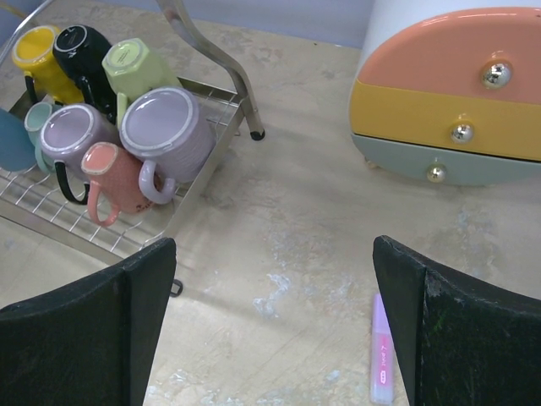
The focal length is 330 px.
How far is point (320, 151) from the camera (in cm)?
50.1
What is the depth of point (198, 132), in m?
0.395
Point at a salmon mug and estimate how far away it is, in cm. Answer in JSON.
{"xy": [112, 169], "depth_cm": 37.6}
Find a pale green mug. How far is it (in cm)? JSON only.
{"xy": [42, 110], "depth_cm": 46.5}
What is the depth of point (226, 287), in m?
0.440
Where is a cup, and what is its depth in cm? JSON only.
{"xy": [78, 126], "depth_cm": 41.1}
